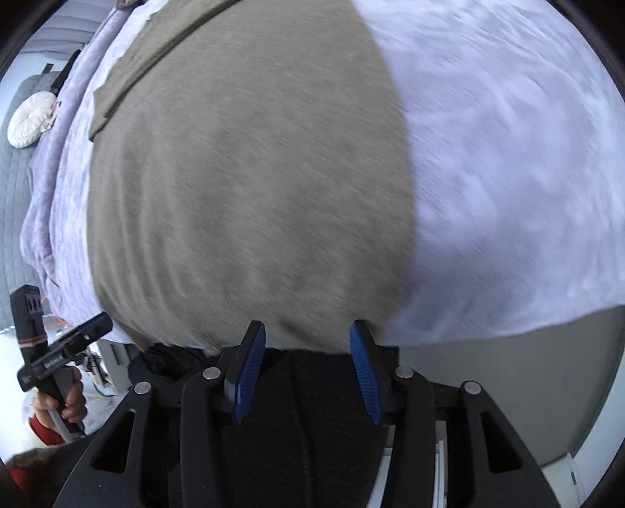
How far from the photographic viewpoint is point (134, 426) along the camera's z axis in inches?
1.72

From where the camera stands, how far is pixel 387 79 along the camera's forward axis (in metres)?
0.079

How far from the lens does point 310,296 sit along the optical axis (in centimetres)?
11.6

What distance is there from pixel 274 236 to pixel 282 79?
0.273 feet

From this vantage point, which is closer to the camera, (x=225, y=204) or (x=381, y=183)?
(x=381, y=183)

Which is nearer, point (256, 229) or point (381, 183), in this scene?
point (381, 183)

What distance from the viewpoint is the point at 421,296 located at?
0.100 metres

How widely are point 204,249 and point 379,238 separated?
0.315 feet

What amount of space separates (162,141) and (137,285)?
0.125m

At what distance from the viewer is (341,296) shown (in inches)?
4.38

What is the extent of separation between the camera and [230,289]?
0.130 m

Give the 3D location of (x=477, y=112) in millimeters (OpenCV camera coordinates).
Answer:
(72, -63, 66)

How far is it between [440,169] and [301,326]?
0.102m

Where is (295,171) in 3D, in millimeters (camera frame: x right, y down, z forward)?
(-5, -40, 100)

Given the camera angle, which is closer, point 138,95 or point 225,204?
point 225,204

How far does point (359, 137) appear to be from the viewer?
88mm

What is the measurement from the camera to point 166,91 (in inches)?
5.38

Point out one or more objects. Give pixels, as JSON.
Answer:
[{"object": "round cream cushion", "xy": [27, 125]}]
